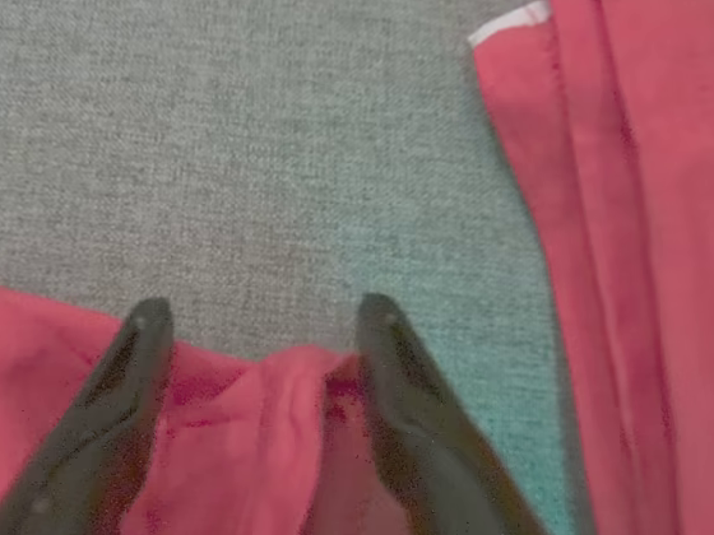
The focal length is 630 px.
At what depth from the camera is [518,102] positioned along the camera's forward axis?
132mm

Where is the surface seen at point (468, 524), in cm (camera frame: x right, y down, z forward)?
(1.2, 2.8, 7.1)

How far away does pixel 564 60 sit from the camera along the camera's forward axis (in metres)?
0.131

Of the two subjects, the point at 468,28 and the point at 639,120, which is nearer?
the point at 639,120

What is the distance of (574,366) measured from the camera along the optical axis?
122 mm

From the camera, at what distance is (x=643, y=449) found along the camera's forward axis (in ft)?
0.377

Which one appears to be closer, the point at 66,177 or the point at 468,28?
the point at 66,177

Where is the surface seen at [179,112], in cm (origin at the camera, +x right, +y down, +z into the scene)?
(-3.7, -3.2, 12.7)

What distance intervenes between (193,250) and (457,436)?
2.49 inches

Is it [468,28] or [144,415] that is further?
[468,28]

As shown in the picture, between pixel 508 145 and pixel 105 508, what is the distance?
10.1 centimetres

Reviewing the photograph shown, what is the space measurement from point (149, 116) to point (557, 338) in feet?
0.301

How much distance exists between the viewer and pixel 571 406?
121mm

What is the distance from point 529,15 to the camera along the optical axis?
14.2 cm

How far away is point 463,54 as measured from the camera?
13.9 cm

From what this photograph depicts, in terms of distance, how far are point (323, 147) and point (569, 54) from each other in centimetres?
5.1

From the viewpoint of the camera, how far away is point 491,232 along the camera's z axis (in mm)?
129
